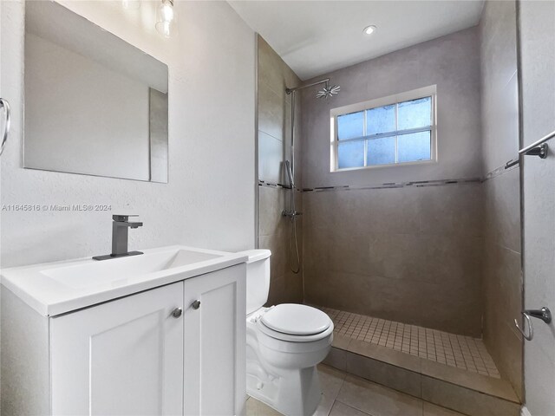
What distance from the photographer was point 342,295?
7.72 ft

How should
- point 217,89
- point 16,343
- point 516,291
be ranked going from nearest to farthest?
point 16,343, point 516,291, point 217,89

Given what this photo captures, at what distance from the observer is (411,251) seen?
81.8 inches

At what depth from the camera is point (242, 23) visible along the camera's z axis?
5.88 feet

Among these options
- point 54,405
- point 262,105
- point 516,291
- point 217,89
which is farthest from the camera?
point 262,105

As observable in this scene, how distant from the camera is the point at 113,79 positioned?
1.06 m

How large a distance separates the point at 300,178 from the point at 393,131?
970 mm

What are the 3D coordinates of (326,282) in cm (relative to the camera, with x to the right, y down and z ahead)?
(49, 74, 243)

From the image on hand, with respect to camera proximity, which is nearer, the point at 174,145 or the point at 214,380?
the point at 214,380

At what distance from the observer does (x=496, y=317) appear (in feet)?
5.03

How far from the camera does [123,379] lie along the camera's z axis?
59 cm

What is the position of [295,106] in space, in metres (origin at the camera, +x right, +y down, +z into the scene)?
(0.18, -1.03, 2.45)

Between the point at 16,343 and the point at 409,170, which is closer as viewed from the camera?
the point at 16,343

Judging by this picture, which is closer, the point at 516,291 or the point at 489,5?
the point at 516,291

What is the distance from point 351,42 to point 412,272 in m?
2.00

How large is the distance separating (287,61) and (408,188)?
1613 mm

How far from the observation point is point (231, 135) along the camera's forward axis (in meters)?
1.67

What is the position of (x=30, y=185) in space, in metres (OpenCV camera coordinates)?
(-0.84, -0.08, 0.83)

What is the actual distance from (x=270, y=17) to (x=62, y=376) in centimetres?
219

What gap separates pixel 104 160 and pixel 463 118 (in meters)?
2.41

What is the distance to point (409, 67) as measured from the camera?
2.09 metres

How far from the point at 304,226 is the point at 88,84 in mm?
2026

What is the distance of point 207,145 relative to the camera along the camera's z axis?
1.48m
